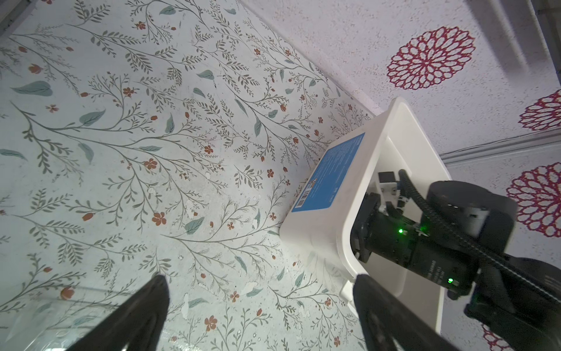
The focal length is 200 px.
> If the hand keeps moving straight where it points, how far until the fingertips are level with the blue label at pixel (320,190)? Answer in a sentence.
The remaining forward travel before the fingers are even with the blue label at pixel (320,190) is 0.239 metres.
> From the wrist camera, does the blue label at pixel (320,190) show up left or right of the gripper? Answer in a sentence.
The blue label at pixel (320,190) is positioned to the gripper's right.
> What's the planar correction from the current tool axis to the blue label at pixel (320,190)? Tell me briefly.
It's 0.104 metres right and 0.095 metres down.
